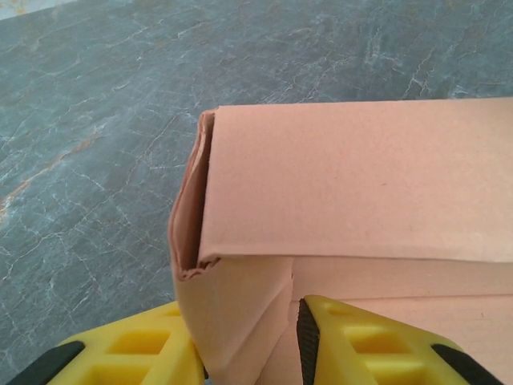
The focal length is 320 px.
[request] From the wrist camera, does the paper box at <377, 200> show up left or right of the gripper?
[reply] right
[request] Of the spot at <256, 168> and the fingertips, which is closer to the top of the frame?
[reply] the spot at <256, 168>
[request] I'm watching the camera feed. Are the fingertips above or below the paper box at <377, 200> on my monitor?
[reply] below
